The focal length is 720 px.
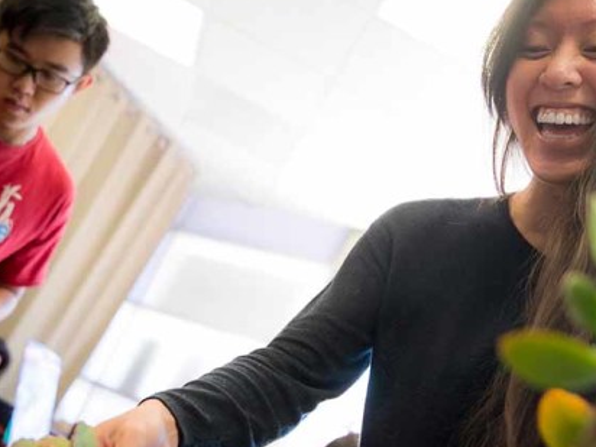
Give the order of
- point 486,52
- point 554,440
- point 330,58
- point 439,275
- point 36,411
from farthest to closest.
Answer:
point 330,58
point 36,411
point 486,52
point 439,275
point 554,440

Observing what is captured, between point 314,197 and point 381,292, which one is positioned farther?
point 314,197

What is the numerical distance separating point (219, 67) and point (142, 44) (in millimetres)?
516

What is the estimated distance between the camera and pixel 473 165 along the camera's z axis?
3.99 metres

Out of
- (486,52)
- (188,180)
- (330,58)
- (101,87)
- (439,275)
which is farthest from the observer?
(188,180)

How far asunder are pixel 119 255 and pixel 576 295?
5.22m

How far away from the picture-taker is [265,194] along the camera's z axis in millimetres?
5695

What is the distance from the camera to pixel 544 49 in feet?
3.09

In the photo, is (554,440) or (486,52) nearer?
(554,440)

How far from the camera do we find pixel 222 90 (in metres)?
4.45

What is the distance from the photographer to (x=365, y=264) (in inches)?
38.1

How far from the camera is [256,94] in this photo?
168 inches

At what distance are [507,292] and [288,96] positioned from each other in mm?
3343

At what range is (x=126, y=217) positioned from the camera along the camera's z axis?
5194 mm

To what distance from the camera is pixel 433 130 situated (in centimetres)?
379

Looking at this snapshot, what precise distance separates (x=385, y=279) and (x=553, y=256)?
247mm

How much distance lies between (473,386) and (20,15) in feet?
4.43

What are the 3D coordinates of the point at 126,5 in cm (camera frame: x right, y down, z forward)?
(-91, -115, 403)

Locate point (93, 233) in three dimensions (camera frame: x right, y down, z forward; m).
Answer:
(-1.37, 0.08, 4.94)

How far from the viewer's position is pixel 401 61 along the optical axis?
3384mm

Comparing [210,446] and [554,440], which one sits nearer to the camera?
[554,440]

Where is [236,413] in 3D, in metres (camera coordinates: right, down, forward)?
(-0.06, 0.20, 0.74)

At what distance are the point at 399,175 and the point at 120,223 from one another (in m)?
2.03
